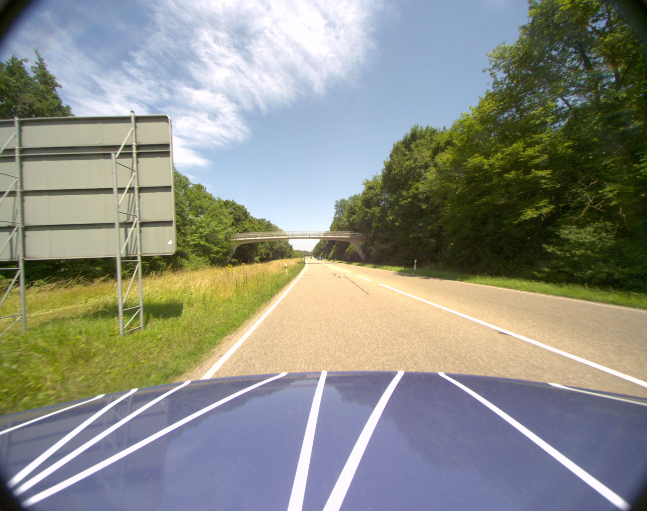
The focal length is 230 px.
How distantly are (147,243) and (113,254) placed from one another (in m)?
0.62

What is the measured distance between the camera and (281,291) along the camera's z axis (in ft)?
35.6

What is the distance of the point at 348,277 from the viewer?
55.7ft

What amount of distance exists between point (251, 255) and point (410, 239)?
4430 cm

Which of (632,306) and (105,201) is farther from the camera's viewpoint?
(632,306)

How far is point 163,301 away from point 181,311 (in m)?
1.58

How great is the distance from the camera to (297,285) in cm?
1298

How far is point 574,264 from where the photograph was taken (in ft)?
33.5

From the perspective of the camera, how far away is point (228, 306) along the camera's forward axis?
7.33 meters

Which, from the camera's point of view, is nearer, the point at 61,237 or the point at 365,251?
the point at 61,237

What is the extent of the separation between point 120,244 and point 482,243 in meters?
19.5

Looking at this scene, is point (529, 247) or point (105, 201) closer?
point (105, 201)

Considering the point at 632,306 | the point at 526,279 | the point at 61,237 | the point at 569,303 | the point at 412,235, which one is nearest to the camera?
the point at 61,237

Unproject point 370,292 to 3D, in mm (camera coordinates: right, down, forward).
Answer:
(2012, 1510, 10022)

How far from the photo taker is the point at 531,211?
10.9 metres

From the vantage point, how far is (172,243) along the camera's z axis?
5106mm

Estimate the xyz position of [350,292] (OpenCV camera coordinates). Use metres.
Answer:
(1.15, 1.53, 10.22)

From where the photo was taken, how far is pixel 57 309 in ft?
28.7

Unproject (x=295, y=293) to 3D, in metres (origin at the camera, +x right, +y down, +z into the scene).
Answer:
(-1.28, 1.59, 10.12)

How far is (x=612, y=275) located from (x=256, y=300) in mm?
13057

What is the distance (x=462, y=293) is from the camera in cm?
946

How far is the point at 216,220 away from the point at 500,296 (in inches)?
1597

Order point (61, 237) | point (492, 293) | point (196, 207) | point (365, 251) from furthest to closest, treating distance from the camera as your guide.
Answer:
point (365, 251)
point (196, 207)
point (492, 293)
point (61, 237)
